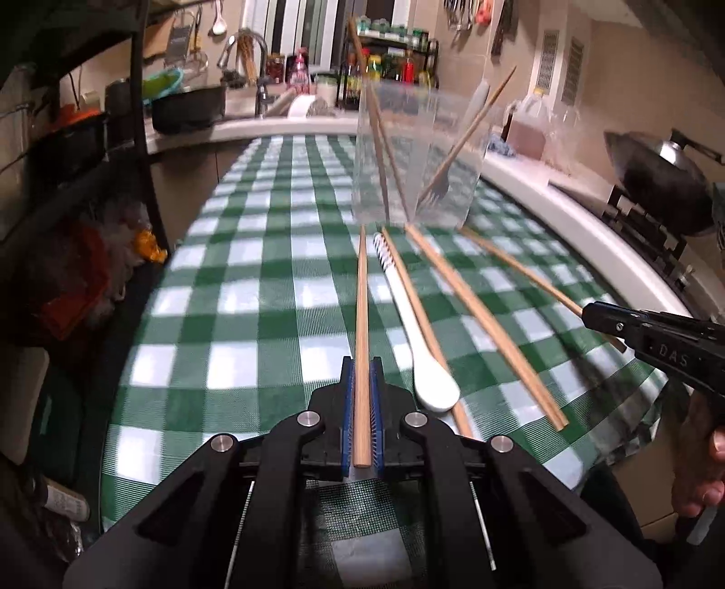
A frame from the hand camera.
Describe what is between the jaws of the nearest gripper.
A thin wooden stick, like a chopstick

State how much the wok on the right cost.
Can't tell from the photo

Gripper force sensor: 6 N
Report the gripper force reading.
6 N

camera to point (283,208) distance pls
Answer in cm. Just the number.
30.6

How far from the green checked tablecloth at pixel (254,281) is the spot at pixel (458,150)? Answer in cm. Just the number.
24.5

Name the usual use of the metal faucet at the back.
Supplying water at the sink

